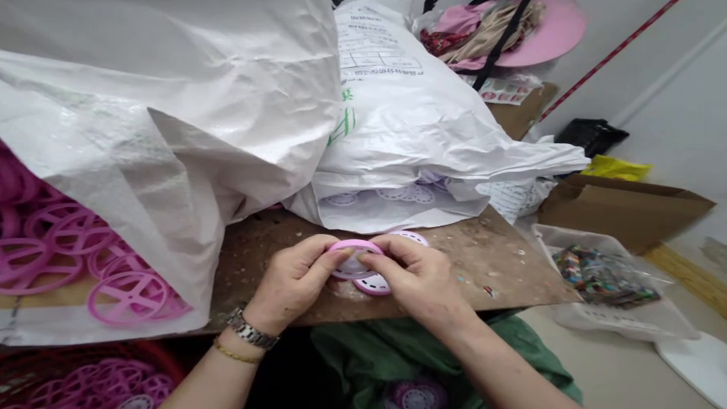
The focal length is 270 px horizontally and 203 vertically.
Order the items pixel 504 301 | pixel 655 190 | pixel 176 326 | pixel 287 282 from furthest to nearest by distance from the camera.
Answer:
pixel 655 190
pixel 504 301
pixel 176 326
pixel 287 282

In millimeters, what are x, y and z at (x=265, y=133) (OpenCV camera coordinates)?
(-93, -88, 244)

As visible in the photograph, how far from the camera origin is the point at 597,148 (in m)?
1.842

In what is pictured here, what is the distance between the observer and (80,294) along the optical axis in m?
0.237

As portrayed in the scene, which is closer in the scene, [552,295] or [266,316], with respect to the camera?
[266,316]

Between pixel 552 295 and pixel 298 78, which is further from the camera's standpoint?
pixel 552 295

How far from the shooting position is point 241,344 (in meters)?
0.212

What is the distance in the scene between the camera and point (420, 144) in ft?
1.281

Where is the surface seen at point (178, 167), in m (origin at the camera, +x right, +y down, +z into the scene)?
(-0.119, -0.032, 0.161)

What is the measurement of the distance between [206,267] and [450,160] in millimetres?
360

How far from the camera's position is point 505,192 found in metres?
1.128

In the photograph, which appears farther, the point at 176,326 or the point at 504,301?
the point at 504,301

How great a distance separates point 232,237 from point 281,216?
8.6 cm

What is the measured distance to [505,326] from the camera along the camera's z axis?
2.170ft

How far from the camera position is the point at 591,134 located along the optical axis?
1816 mm

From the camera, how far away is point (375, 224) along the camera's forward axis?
42.0 cm

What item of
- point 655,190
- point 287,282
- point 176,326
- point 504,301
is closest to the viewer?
point 287,282

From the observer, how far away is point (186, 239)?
0.607ft

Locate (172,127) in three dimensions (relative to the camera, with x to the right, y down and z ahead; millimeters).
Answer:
(-115, -62, 152)

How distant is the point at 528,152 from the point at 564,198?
133.0cm

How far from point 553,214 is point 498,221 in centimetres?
129.1

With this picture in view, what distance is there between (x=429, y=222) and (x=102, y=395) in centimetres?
83.0

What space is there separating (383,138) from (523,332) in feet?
2.157
